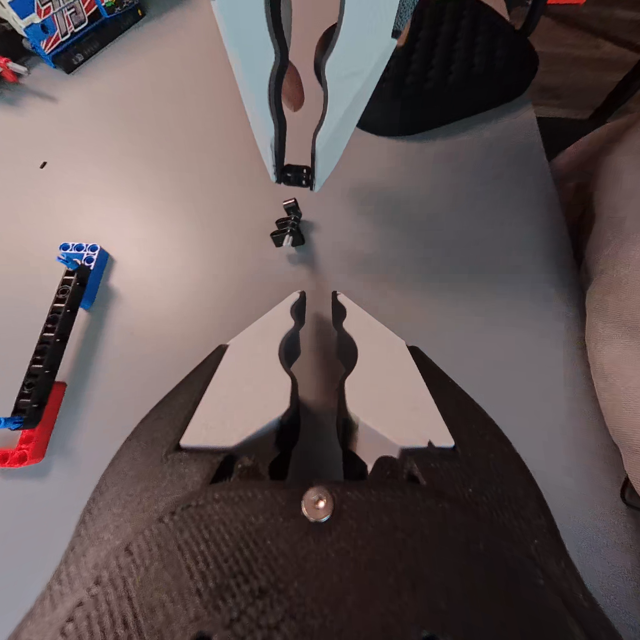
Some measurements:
Tell me if the point at (325, 374) is beyond 3.7 inches from the camera. -> yes
Please tell me the depth of the point at (228, 596) as seen from the camera. Measure in inches. -> 1.6 inches from the camera.
between the point at (474, 245) and the point at (131, 517) which is further from camera -> I'd go with the point at (474, 245).
Who is nearer to the camera, the point at (452, 621) or the point at (290, 130)? -> The point at (452, 621) sits closer.
Taking 10 inches as the threshold, is the point at (54, 372) beyond it from the camera? -> no
Please give distance of the point at (131, 517) from the point at (452, 621). Measure in inches. -> They're about 2.2 inches apart.
